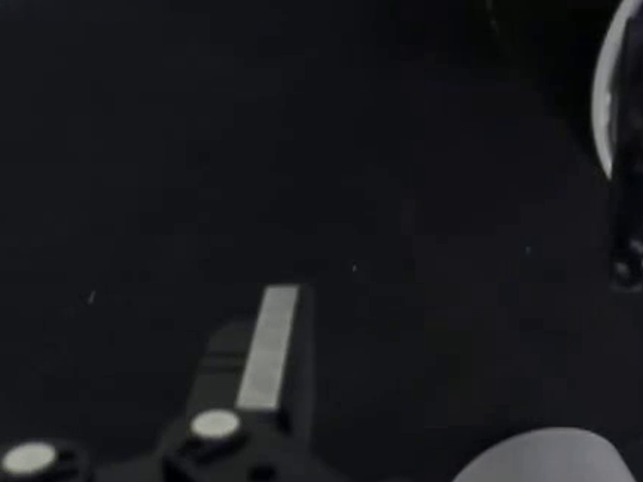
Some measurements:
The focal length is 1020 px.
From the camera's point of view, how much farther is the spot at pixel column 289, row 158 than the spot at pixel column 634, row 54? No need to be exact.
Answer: 5 inches
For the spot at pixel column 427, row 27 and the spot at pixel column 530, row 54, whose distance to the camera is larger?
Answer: The spot at pixel column 427, row 27
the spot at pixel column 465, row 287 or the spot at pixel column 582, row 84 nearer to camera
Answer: The spot at pixel column 582, row 84
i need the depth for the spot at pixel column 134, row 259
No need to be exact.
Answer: 13 inches
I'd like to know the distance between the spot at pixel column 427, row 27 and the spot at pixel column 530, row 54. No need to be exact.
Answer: 2 inches
